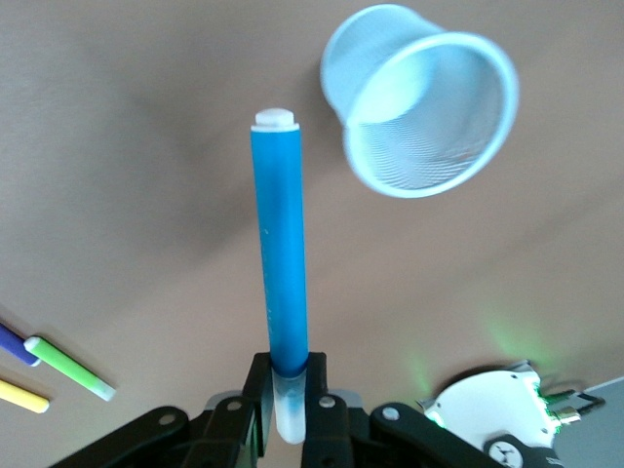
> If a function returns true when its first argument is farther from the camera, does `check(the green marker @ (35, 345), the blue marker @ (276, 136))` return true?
yes
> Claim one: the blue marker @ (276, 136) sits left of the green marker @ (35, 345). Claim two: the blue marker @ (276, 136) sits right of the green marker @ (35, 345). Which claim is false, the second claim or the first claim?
the first claim
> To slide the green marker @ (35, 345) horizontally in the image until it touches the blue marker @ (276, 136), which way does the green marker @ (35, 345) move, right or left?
right
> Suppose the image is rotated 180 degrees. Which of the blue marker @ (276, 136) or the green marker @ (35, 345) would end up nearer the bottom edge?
the blue marker
